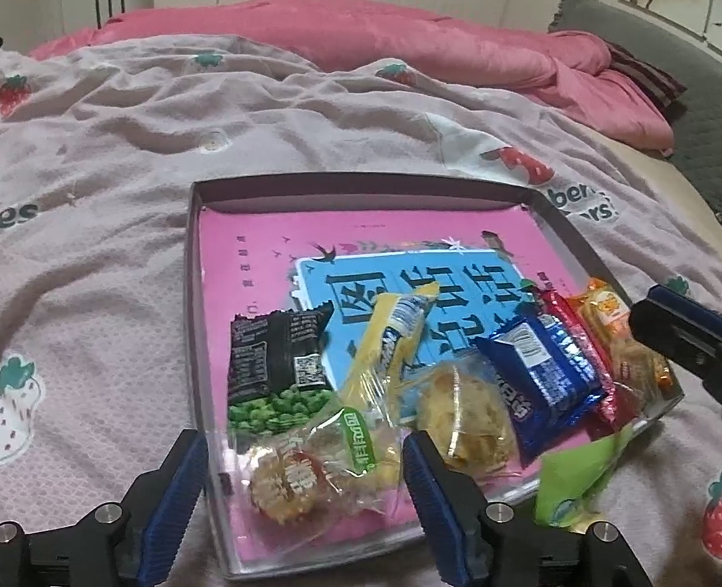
Locate a round cookie and estimate the distance from the camera (m). -> (x=467, y=416), 0.15 m
When you look at this picture and think about how far things are from the camera, which would you say is nearer, the rumpled pink duvet near (x=377, y=38) or point (x=547, y=56)? Tell me briefly. -> Closer: the rumpled pink duvet near (x=377, y=38)
What's the distance to point (x=227, y=377) from the camera position? Roughly is fine. Tell me briefly. -> I'd say 0.17 m.
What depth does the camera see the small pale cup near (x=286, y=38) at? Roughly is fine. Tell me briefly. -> This photo doesn't show any small pale cup.
Farther one, the blue biscuit pack or point (x=144, y=549)? Tell me briefly. -> The blue biscuit pack, by depth.
